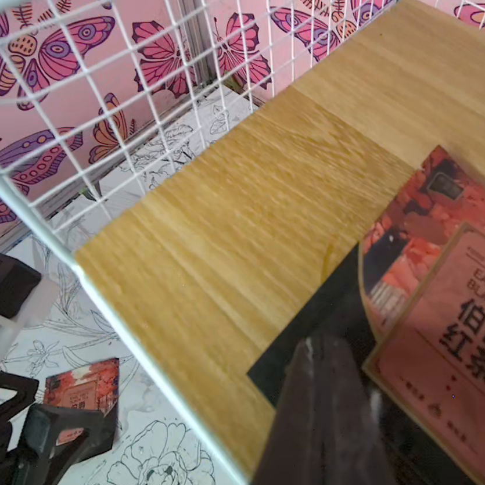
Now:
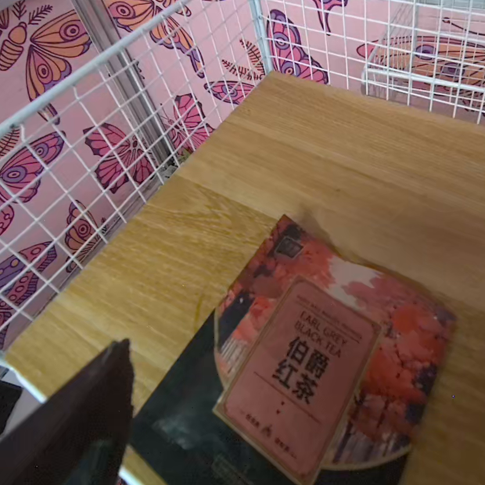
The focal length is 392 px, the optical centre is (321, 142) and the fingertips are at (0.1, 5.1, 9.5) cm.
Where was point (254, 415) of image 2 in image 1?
[416, 384]
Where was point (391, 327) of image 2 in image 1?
out of view
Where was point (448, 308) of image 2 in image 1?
out of view
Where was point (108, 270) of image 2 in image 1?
[208, 182]
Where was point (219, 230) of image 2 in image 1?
[349, 169]
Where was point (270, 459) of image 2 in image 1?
[442, 447]
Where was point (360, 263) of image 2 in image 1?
out of view
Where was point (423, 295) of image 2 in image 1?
out of view
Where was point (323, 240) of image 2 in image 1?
out of view
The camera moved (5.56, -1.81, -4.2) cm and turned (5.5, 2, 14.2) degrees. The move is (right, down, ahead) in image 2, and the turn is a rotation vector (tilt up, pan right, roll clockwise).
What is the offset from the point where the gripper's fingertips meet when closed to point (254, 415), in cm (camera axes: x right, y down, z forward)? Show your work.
Same point in image 1: (416, 384)
Lens distortion: small
Without the rotation = (416, 384) rotated by (-5.5, -2, -14.2) degrees = (471, 404)
Parallax in x = 471 - 254 = 217 px
Pixels from centre = 471 - 321 = 150 px
Depth = (focal length × move right - pixels from centre × move ahead) / parallax = (392 × 5.56 - 150 × (-4.2)) / 217 = (2179.52 - (-630)) / 217 = 2809.52 / 217 = 12.9 cm
Right of the camera ≈ -2.2 cm
Down from the camera ≈ 8.4 cm
From the fingertips = (right, down, depth) - fingertips = (-2.2, 8.4, 12.9) - (0.1, 5.1, 9.5) = (-2.3, 3.3, 3.4) cm
If I closed now, would that point be between the fingertips? no
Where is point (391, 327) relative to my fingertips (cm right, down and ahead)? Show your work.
Same point in image 1: out of view, so can't triangulate
Depth by eye ≈ 14.2 cm
Right of the camera ≈ 2.6 cm
Down from the camera ≈ 6.3 cm
From the fingertips = (right, down, depth) - fingertips = (2.6, 6.3, 14.2) - (0.1, 5.1, 9.5) = (2.5, 1.2, 4.7) cm
If I closed now, would that point be between the fingertips? no
